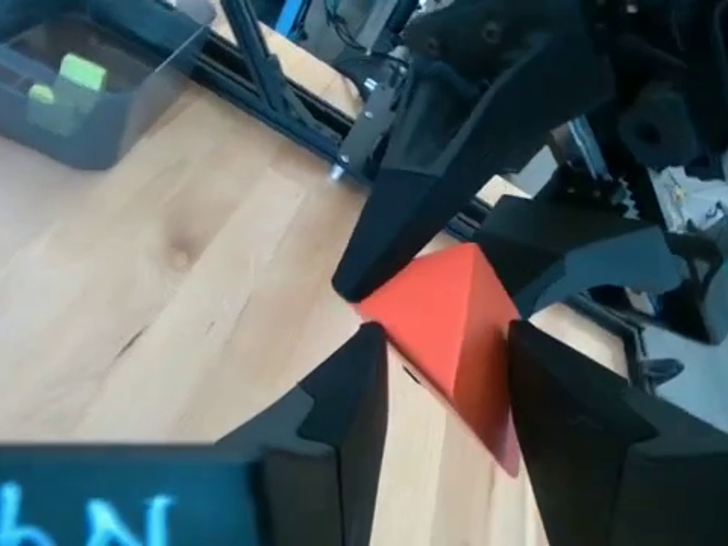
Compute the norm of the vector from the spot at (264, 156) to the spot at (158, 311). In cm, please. 21 cm
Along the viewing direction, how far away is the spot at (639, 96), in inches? 5 in
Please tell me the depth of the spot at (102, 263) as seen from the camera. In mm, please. 345 mm
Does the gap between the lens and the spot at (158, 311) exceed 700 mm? No
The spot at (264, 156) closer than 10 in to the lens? No
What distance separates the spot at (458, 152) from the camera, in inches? 5 in
